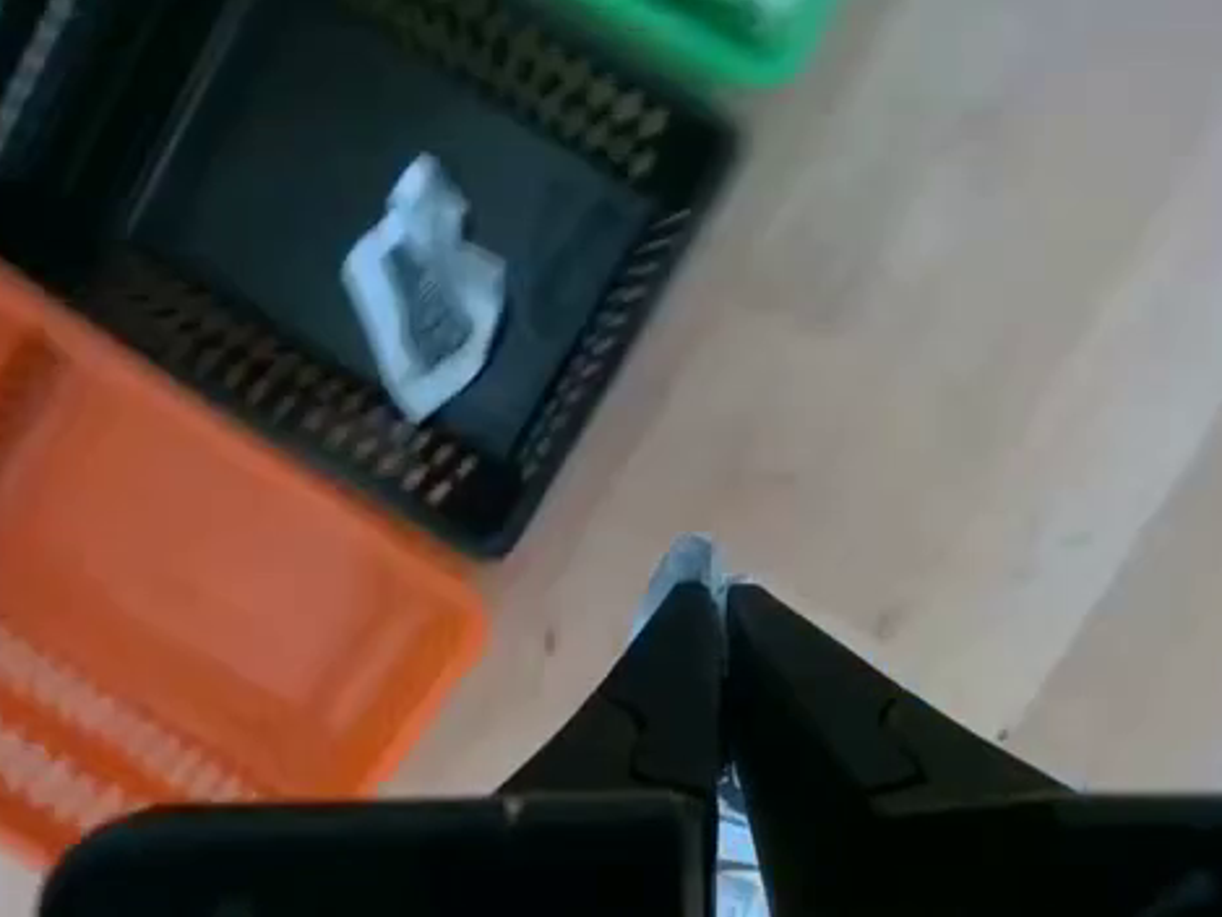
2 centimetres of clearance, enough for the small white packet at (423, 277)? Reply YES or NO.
NO
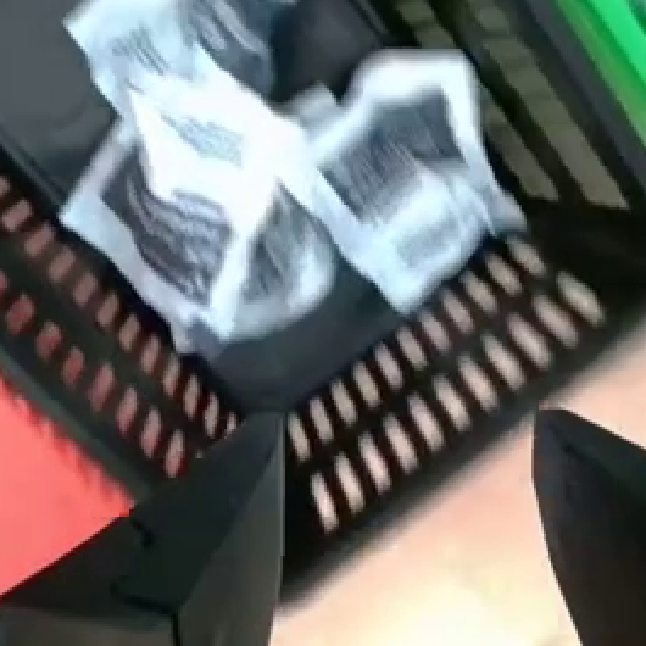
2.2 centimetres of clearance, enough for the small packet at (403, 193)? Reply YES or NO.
NO
